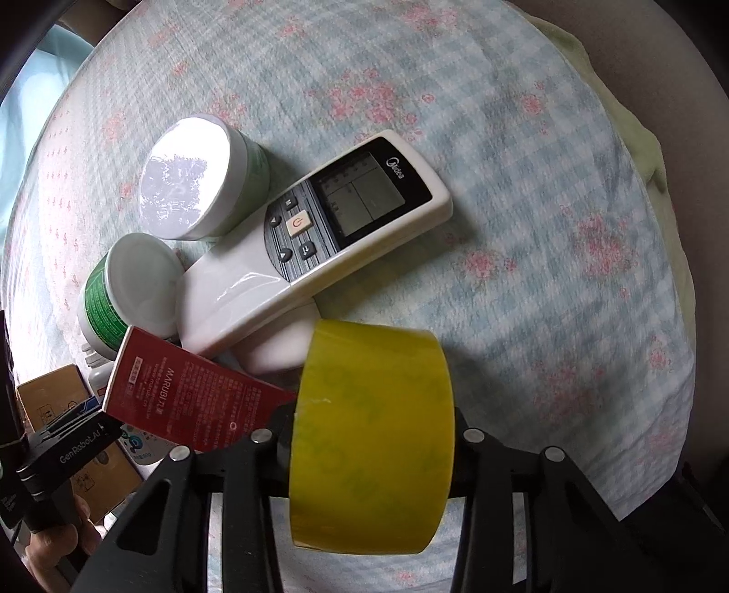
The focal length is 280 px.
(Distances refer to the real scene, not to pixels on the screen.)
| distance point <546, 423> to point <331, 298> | 6in |
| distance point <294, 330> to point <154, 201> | 4in |
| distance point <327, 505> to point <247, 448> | 1in |
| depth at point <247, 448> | 3in |
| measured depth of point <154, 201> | 4in |
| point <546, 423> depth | 5in |
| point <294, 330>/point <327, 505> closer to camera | point <327, 505> |
